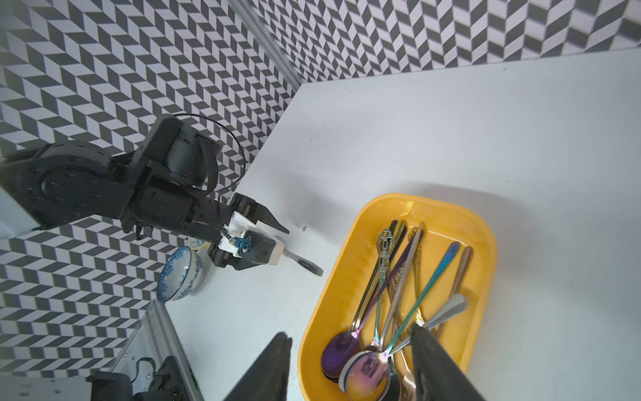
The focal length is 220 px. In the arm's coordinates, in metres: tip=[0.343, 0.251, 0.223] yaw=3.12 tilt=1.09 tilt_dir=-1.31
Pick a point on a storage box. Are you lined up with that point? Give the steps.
Storage box: at (350, 256)
Going straight down, the gripper lands at: (424, 350)
Offset right in the picture: about -0.068 m
Offset up in the picture: about 0.102 m
Picture right, in the arm's axes = (cos(yaw), sin(yaw)) = (cos(3.12), sin(3.12)) = (-1.000, 0.022)
Picture up, in the arm's axes = (-sin(yaw), cos(yaw)) = (-0.022, -1.000)
Move = offset right * picture right + offset up * picture up = -0.068 * (-1.000, 0.022) + 0.102 * (-0.022, -1.000) = (0.066, -0.103) m
Goal = tip + move = (0.343, 0.251) + (0.066, -0.103) = (0.409, 0.148) m
Distance to move = sqrt(0.066^2 + (-0.103)^2) = 0.122 m
Lined up (within 0.02 m)? 0.122 >= 0.02, so no
